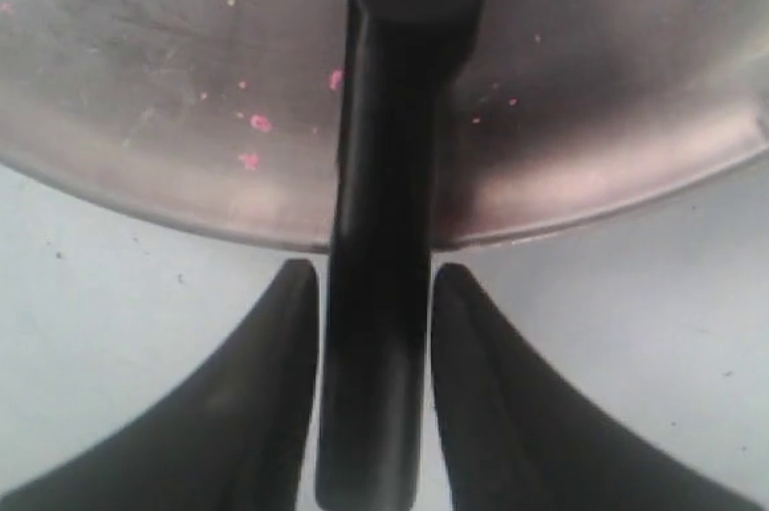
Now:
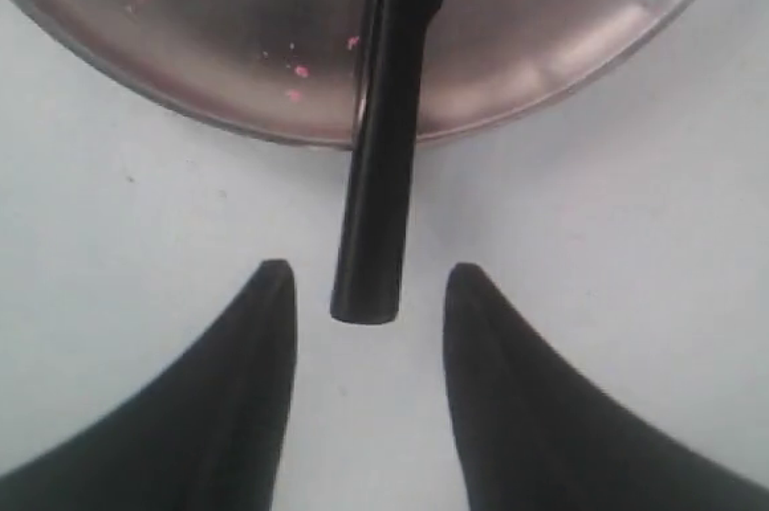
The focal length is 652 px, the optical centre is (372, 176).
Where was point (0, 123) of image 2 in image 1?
out of view
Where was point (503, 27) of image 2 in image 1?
[616, 3]
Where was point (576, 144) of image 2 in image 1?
[761, 196]
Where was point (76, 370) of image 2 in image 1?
[53, 439]
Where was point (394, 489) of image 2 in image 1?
out of view
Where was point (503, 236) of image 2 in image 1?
[619, 326]
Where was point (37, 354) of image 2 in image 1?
[8, 419]
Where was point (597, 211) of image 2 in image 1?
out of view
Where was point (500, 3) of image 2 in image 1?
out of view
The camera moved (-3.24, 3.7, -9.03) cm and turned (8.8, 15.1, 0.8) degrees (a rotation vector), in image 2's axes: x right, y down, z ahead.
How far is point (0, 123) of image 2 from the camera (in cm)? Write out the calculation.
Same point in image 1: out of view, so can't triangulate
Estimated depth ≈ 21.0 cm
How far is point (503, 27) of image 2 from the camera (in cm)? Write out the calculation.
Same point in image 1: (616, 3)
Lens distortion: small
Corrected for the turn = (616, 3) rotated by (-8.8, -15.1, -0.8) degrees = (428, 112)
Shift in y = 112 - 27 = 85 px
Pixels from centre = 112 - 176 = -64 px
Depth = (focal length × move down - pixels from centre × move ahead) / shift = (652 × 3.7 - (-64) × (-9.03)) / 85 = (2412.4 - 577.92) / 85 = 1834.48 / 85 = 21.6 cm
